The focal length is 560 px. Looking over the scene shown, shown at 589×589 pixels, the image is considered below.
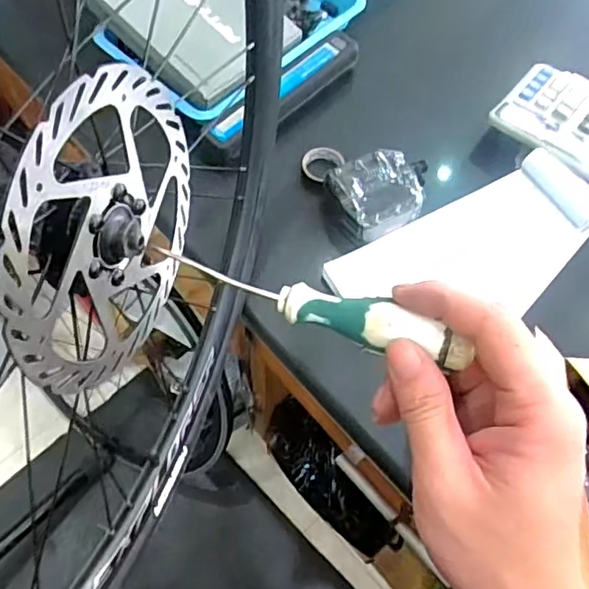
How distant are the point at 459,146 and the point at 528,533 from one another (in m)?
0.652

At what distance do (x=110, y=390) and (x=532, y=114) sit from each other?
1.072 metres

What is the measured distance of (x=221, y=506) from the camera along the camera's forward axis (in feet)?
4.326

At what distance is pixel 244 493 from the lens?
4.368ft

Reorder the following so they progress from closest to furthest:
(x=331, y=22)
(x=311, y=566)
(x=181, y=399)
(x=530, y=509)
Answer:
(x=530, y=509)
(x=181, y=399)
(x=331, y=22)
(x=311, y=566)

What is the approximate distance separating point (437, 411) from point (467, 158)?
0.589 meters

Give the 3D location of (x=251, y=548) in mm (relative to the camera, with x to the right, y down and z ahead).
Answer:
(-99, 583, 1295)

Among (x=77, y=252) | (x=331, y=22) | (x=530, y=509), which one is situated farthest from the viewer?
(x=331, y=22)

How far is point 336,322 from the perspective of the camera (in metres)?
0.250

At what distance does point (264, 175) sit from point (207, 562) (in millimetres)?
1021

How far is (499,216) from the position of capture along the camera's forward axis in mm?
679

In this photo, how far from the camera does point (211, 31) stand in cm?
71.5

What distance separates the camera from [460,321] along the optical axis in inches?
8.79

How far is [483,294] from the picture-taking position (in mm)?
655

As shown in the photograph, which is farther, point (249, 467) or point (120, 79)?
point (249, 467)

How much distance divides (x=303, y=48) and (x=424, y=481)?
0.648 meters

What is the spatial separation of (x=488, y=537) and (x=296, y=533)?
1213 mm

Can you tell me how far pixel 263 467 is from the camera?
1.377 m

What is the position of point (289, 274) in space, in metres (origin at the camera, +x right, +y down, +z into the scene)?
(-0.005, -0.022, 0.639)

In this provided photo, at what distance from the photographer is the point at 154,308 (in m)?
0.340

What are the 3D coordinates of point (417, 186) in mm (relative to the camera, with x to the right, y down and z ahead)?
(141, -123, 646)

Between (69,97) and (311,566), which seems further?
(311,566)

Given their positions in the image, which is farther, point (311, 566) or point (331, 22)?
point (311, 566)
